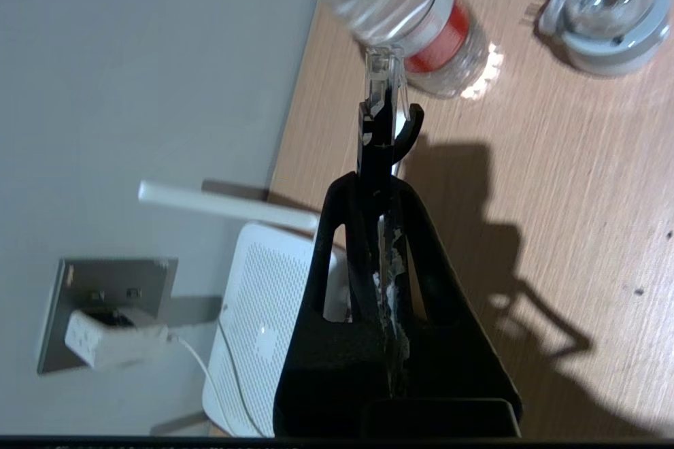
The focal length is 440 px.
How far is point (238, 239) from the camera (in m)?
0.430
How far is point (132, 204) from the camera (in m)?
0.341
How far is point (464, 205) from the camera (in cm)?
37.2
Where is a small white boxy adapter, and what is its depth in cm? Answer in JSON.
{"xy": [115, 335], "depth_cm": 31.2}
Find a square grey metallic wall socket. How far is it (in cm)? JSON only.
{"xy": [112, 283], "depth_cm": 33.7}
